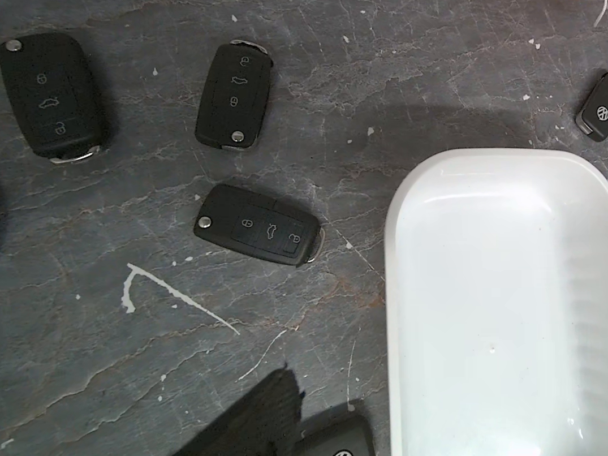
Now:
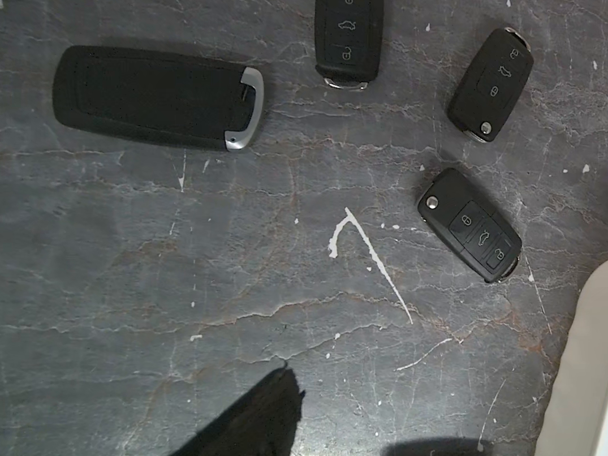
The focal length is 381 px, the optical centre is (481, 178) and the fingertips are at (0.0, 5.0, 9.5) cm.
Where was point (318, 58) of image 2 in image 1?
[31, 144]
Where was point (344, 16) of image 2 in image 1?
[42, 96]
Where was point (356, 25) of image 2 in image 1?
[59, 99]
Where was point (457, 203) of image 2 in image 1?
[232, 212]
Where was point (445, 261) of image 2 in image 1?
[253, 267]
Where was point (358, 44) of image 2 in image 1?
[69, 116]
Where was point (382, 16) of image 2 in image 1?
[93, 80]
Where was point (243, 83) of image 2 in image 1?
out of view
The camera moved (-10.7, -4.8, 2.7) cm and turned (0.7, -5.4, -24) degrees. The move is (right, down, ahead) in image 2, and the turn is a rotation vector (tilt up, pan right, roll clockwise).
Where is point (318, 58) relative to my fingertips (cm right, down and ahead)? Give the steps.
Same point in image 1: (31, 144)
Lens distortion: small
With the camera's turn undone = (31, 144) rotated by (-0.7, 5.4, 24) degrees = (154, -4)
Parallax in x = 154 - 318 = -164 px
Pixels from centre = 154 - 481 = -327 px
Depth = (focal length * move right - pixels from centre * move ahead) / parallax = (381 * (-10.7) - (-327) * 2.7) / (-164) = (-4076.7 - (-882.9)) / (-164) = -3193.8 / (-164) = 19.5 cm
Right of the camera: about -8.4 cm
Down from the camera: about -5.8 cm
From the fingertips = (right, down, depth) - fingertips = (-8.4, -5.8, 19.5) - (0.0, 5.0, 9.5) = (-8.4, -10.8, 10.0) cm
If I closed now, would that point be between the fingertips? no
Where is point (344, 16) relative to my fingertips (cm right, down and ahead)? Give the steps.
Same point in image 1: (42, 96)
Lens distortion: small
With the camera's turn undone = (42, 96) rotated by (-0.7, 5.4, 24) degrees = (180, -41)
Parallax in x = 180 - 344 = -164 px
Pixels from centre = 180 - 481 = -301 px
Depth = (focal length * move right - pixels from centre * move ahead) / parallax = (381 * (-10.7) - (-301) * 2.7) / (-164) = (-4076.7 - (-812.7)) / (-164) = -3264 / (-164) = 19.9 cm
Right of the camera: about -7.2 cm
Down from the camera: about -7.9 cm
From the fingertips = (right, down, depth) - fingertips = (-7.2, -7.9, 19.9) - (0.0, 5.0, 9.5) = (-7.2, -12.9, 10.4) cm
If I closed now, would that point be between the fingertips? no
